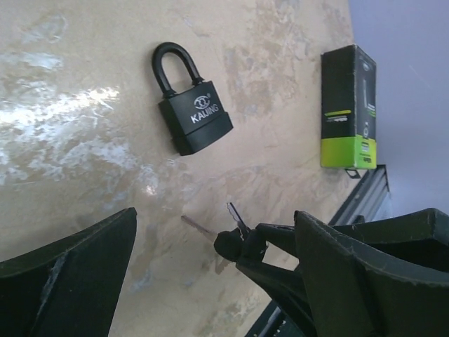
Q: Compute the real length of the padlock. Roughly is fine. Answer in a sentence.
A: It comes to about 0.09 m.
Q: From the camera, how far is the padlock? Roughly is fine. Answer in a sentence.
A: The depth is 0.22 m.
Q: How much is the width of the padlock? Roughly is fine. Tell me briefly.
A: Maybe 0.05 m.
